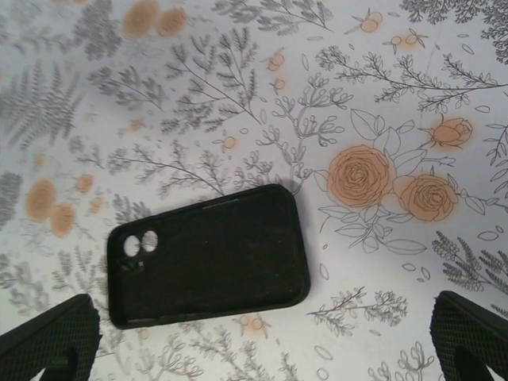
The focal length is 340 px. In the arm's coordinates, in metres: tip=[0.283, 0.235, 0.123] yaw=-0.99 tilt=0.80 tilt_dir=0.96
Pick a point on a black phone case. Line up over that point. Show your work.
Black phone case: pixel (225, 267)
Going straight down, the gripper lands at: (341, 303)
Gap right in the picture ≈ -0.074 m
Gap up in the picture ≈ 0.022 m
Picture right, in the arm's axes = (cos(yaw), sin(yaw)) = (cos(-0.99), sin(-0.99)) = (0.549, -0.836)
Picture up, in the arm's axes = (-sin(yaw), cos(yaw)) = (0.836, 0.549)
Move = gap right · picture right + gap up · picture up = -0.074 · (0.549, -0.836) + 0.022 · (0.836, 0.549) = (-0.022, 0.074) m
New position = tip + move = (0.283, 0.235) + (-0.022, 0.074) = (0.261, 0.309) m
Distance to move = √((-0.022)² + 0.074²) = 0.077 m
Lined up already (within 0.02 m)? 0.077 ≥ 0.02, so no
